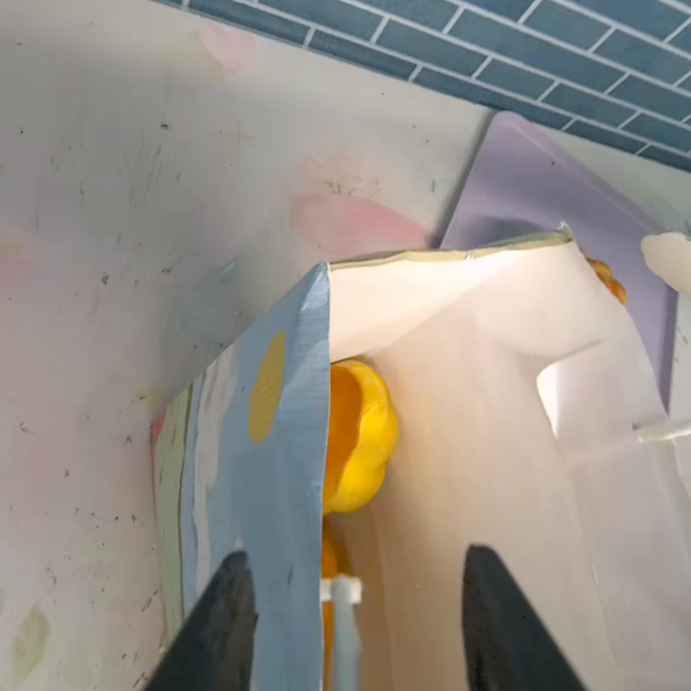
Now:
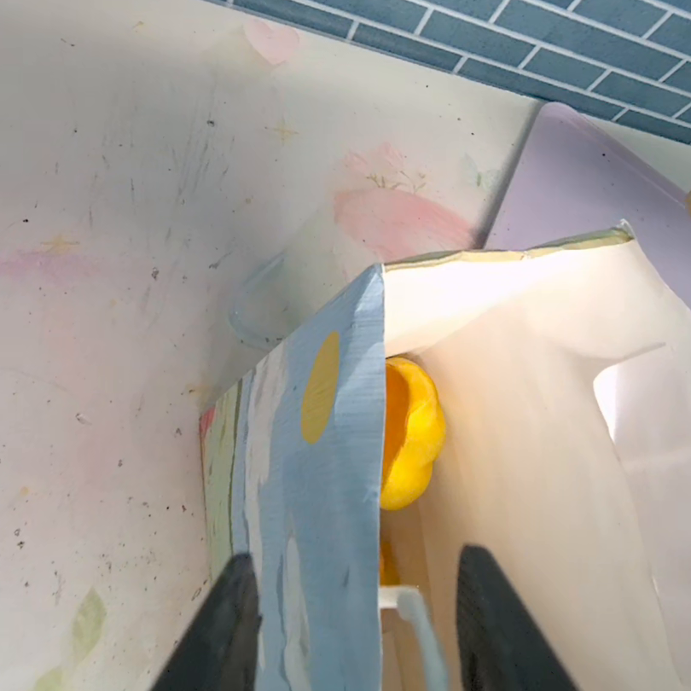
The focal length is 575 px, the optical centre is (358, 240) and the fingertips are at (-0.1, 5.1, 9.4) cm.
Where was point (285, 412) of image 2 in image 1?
[233, 413]
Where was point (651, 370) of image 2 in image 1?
[590, 366]
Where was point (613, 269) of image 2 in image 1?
[554, 269]
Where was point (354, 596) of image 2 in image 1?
[297, 592]
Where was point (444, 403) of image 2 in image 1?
[396, 404]
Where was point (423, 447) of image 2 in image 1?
[375, 448]
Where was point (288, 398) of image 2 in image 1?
[237, 400]
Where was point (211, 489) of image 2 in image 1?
[161, 497]
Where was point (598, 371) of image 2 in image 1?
[541, 369]
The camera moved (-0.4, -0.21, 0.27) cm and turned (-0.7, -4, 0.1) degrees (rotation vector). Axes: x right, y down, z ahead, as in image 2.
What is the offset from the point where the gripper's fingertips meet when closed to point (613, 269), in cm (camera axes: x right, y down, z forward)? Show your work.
In image 1: (554, 269)
Lens distortion: small, but non-square pixels can throw off triangulation
Depth by eye ~ 20.9 cm
Right of the camera = (x - centre x) * depth / focal length = (613 - 358) * 20.9 / 575 = 9.3 cm
Down from the camera = (y - centre y) * depth / focal length = (269 - 240) * 20.9 / 575 = 1.1 cm
Offset = (right, down, depth) - fingertips = (9.3, 1.1, 20.9) - (-0.1, 5.1, 9.4) = (9.4, -4.0, 11.5) cm
If I closed now, would that point be between the fingertips? no
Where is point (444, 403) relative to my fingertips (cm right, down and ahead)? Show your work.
In image 1: (396, 404)
Lens distortion: small
With the camera's turn undone = (396, 404) rotated by (0.7, 4, -0.1) degrees = (437, 397)
Shift in x = 437 - 444 = -7 px, too small to triangulate
Depth by eye ~ 30.0 cm
Right of the camera ~ 4.5 cm
Down from the camera ~ 7.9 cm
Offset = (right, down, depth) - fingertips = (4.5, 7.9, 30.0) - (-0.1, 5.1, 9.4) = (4.6, 2.8, 20.6) cm
If I closed now, would that point be between the fingertips? no
